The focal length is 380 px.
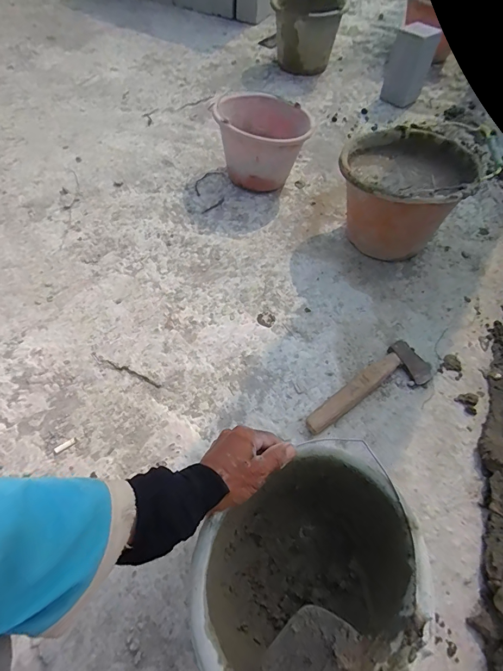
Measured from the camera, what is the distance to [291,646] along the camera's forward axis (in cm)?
34.1

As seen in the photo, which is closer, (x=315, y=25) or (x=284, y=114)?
(x=284, y=114)

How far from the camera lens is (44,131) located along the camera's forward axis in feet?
3.59

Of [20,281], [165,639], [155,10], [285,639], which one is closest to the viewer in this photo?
[285,639]

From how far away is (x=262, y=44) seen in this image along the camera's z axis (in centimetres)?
150.6

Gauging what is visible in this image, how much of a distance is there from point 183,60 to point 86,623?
1653 mm

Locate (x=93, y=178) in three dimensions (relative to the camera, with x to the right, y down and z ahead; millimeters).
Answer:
(-418, -415, 991)

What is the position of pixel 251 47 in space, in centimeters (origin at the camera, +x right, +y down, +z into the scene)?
(-0.1, -114.7, 149.5)

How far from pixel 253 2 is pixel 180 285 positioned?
148.1 centimetres

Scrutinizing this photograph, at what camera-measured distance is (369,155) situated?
83.9 centimetres

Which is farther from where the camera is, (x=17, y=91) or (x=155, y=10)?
(x=155, y=10)

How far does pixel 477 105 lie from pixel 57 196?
1.40 metres

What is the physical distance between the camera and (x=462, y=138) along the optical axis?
1.18 m

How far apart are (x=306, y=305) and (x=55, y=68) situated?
126.2 centimetres

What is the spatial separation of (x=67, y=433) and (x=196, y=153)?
838mm

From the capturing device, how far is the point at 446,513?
22.68 inches

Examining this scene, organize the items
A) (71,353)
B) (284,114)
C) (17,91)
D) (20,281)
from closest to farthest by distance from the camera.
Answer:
(71,353) < (20,281) < (284,114) < (17,91)

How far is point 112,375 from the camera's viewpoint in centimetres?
68.6

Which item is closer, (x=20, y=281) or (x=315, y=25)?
(x=20, y=281)

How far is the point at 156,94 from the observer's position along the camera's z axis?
4.106 feet

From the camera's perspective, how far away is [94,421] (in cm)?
64.1

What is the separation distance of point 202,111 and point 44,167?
51.7 centimetres

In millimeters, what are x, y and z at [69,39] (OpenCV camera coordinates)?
(-690, -1123, 1427)
